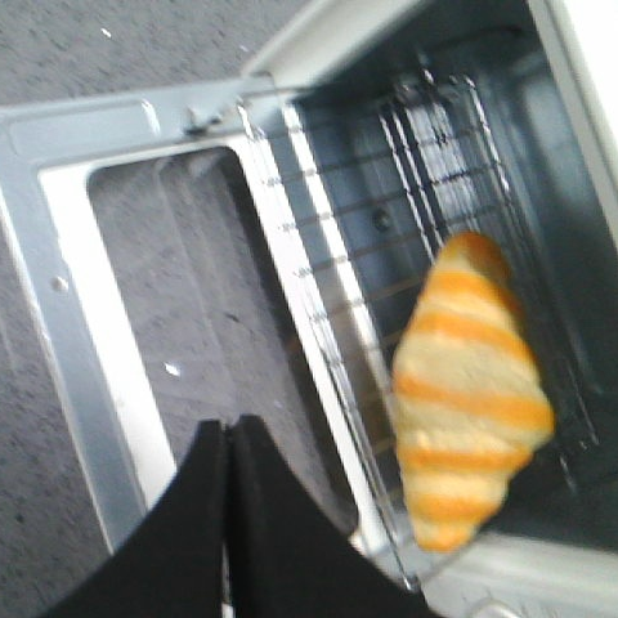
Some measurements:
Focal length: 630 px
Q1. I'm wondering whether the golden-orange bread @ 471,417 is less wide than 0.041 m. (Y/N)
A1. N

Q2. What distance is the golden-orange bread @ 471,417 from the camera at (metres)? Round it. Reply in plain English.
A2. It's roughly 0.27 m from the lens.

Q3. longest dimension the golden-orange bread @ 471,417
Use metres. Round it. Reply in plain English.
A3. I'd guess 0.13 m.

